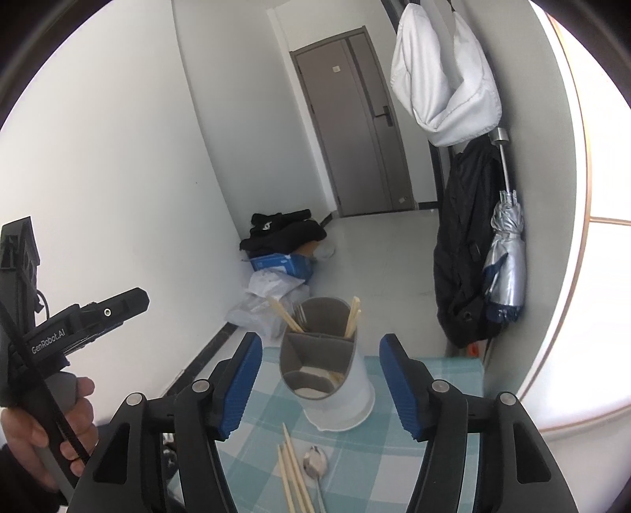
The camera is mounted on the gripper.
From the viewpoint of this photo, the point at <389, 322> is 1096mm away.
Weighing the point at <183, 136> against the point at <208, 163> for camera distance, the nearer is the point at <183, 136>.
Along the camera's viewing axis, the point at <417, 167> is 2106mm out.
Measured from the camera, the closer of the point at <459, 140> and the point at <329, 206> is the point at <459, 140>.
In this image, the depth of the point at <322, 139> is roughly 2312mm.
